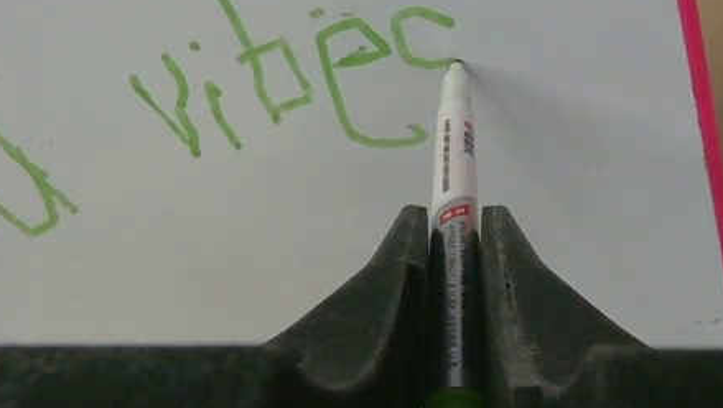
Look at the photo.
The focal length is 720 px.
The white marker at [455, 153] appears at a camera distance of 6.4 inches.
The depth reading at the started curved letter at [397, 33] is 8.1 inches.
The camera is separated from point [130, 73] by 8.6 inches.
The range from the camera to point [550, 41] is 7.9 inches.
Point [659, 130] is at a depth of 8.4 inches.
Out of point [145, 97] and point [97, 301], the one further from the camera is point [97, 301].
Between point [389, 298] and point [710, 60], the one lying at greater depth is point [710, 60].
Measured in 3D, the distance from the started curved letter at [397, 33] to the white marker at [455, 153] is 2.3 inches.
